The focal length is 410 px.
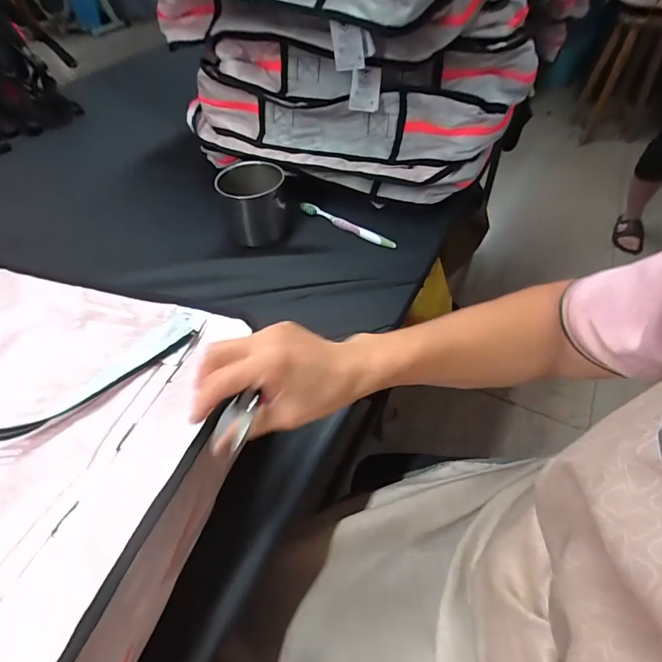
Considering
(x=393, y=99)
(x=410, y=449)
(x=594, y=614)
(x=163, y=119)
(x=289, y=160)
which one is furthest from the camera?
(x=410, y=449)

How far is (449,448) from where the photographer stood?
1.232m

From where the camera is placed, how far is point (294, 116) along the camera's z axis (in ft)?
2.203

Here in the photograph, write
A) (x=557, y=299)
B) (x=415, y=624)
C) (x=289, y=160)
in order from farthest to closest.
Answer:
(x=289, y=160) > (x=415, y=624) > (x=557, y=299)

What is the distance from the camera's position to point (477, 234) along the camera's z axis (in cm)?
115.2

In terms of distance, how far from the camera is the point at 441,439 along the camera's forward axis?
123.1 centimetres

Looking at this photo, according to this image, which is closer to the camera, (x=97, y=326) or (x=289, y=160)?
(x=97, y=326)

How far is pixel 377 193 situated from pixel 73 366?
501mm

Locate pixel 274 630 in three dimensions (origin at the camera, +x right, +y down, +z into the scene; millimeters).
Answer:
(-62, 328, 445)

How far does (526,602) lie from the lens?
30.1cm

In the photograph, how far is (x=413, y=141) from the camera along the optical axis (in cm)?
63.1

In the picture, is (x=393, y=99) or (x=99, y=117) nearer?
(x=393, y=99)

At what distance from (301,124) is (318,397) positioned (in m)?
0.551

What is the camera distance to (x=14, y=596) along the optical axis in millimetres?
260

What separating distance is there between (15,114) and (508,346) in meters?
1.198

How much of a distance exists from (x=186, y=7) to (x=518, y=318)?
0.697 m

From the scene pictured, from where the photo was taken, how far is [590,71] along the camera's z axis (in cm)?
218.4

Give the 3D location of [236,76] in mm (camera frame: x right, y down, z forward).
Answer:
(-153, -412, 659)

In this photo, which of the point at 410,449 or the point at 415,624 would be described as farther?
the point at 410,449

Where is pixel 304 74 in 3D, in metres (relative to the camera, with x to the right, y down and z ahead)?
(-0.041, -0.403, 0.639)

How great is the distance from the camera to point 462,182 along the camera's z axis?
2.046 feet

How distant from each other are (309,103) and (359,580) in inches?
26.39

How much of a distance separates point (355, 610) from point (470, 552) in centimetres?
12.9
